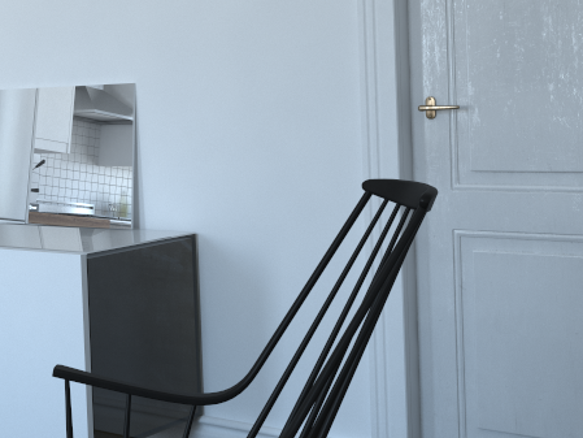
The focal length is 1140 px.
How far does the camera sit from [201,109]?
375cm

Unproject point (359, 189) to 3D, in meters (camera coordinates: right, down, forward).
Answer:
(0.20, -0.09, 3.45)

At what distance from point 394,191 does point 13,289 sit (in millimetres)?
1691

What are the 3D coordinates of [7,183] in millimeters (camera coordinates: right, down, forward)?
(-1072, -131, 4252)

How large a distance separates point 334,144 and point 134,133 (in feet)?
2.61

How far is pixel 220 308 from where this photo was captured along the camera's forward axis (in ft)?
12.5

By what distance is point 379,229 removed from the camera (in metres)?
3.40

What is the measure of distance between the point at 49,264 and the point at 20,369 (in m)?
0.37

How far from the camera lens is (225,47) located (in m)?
3.67

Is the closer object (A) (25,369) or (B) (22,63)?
(A) (25,369)

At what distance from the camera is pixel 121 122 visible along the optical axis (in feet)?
12.9

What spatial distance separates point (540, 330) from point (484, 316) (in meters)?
0.17

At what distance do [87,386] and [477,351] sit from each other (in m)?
1.14

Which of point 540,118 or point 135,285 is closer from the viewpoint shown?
point 540,118

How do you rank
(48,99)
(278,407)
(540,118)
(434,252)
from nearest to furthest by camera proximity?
(540,118) < (434,252) < (278,407) < (48,99)

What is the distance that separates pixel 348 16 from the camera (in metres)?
3.41

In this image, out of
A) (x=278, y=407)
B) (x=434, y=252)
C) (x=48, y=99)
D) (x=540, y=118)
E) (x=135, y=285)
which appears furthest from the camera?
(x=135, y=285)

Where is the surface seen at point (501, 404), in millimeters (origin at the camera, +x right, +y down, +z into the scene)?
(591, 522, 3336)

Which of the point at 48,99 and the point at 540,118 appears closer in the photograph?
the point at 540,118

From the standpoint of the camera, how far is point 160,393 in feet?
7.60

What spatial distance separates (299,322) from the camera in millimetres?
3627

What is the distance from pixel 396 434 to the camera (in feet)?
11.3

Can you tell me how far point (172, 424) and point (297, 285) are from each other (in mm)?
2015
